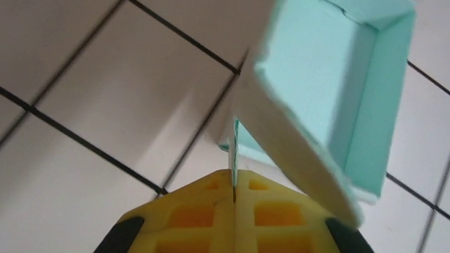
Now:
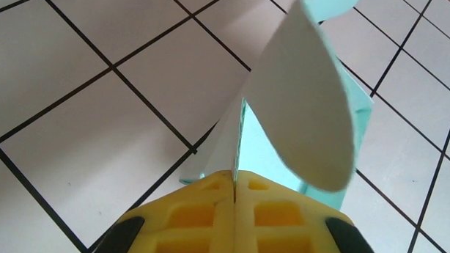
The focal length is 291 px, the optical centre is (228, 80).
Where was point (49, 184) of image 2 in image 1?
[103, 136]
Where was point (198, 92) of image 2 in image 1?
[229, 6]
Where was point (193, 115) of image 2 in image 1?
[230, 34]
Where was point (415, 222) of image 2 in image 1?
out of view
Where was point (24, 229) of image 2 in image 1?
[96, 182]
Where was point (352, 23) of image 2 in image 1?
out of view
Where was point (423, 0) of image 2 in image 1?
out of view
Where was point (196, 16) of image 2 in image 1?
out of view
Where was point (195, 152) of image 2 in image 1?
[241, 74]
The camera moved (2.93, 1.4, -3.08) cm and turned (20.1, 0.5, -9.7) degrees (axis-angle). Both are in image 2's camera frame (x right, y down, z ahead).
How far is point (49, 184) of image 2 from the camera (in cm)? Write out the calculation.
In image 1: (103, 136)
Lens distortion: small
Corrected for the turn = (103, 136) rotated by (-20.1, -0.5, 9.7) degrees = (65, 228)
Parallax in y = 228 - 184 = 44 px
Pixels from centre = 228 - 80 = 148 px
Depth = (focal length * move down - pixels from centre * move ahead) / parallax = (291 * 1.4 - 148 * (-3.08)) / 44 = (407.4 - (-455.84)) / 44 = 863.24 / 44 = 19.6 cm
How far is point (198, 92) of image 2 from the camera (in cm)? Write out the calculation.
In image 1: (229, 6)
Lens distortion: small
Corrected for the turn = (229, 6) rotated by (-20.1, -0.5, 9.7) degrees = (230, 110)
Parallax in x = 230 - 198 = 32 px
Pixels from centre = 230 - 228 = 2 px
Depth = (focal length * move right - pixels from centre * move ahead) / parallax = (291 * 2.93 - 2 * (-3.08)) / 32 = (852.63 - (-6.16)) / 32 = 858.79 / 32 = 26.8 cm
